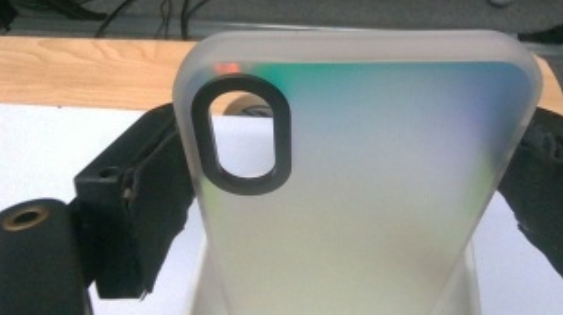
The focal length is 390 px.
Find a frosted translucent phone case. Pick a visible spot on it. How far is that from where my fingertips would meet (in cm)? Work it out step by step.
Where the fingertips would meet: at (337, 125), depth ~ 11.2 cm
Frosted translucent phone case: at (337, 239), depth ~ 9.1 cm
Ahead = object depth - fingertip depth = 9.1 - 11.2 = -2.1 cm
Right of the fingertips ~ -0.2 cm
Down from the fingertips ~ 2.5 cm
Total distance = sqrt(ahead**2 + right**2 + down**2) = sqrt((-2.1)**2 + (-0.2)**2 + 2.5**2) = 3.3 cm
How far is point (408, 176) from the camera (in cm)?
8.0
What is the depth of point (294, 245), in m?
0.09
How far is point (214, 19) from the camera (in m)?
1.35
